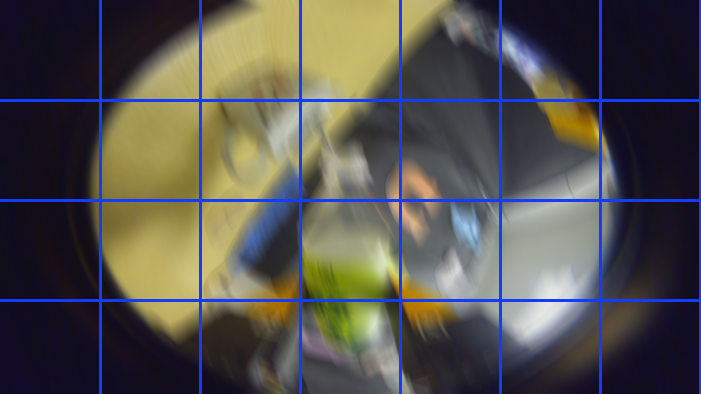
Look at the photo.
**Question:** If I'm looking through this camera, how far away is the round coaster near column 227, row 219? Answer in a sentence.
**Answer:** The round coaster near column 227, row 219 lies at roughly 23.2 cm from the camera.

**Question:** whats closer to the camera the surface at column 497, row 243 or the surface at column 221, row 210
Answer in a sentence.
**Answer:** Of the surface at column 221, row 210 and the surface at column 497, row 243, the one nearer the lens is the surface at column 221, row 210.

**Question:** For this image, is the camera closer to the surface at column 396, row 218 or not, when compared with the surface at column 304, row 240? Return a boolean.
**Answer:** False

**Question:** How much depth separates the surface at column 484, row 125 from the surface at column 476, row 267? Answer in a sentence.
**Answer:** The depth offset of the surface at column 476, row 267 relative to the surface at column 484, row 125 is 32.5 cm.

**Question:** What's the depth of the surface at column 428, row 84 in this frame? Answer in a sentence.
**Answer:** The depth of the surface at column 428, row 84 is 66.2 cm.

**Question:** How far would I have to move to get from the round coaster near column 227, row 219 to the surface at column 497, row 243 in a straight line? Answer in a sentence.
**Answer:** Measured point to point, the round coaster near column 227, row 219 and the surface at column 497, row 243 are 309.0 cm apart.

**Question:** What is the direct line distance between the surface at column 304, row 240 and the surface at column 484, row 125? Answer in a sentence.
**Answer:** Going straight from the surface at column 304, row 240 to the surface at column 484, row 125 covers 115.0 cm.

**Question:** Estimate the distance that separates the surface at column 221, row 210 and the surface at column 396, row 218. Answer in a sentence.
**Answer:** The segment joining the surface at column 221, row 210 and the surface at column 396, row 218 has a length of 72.3 cm.

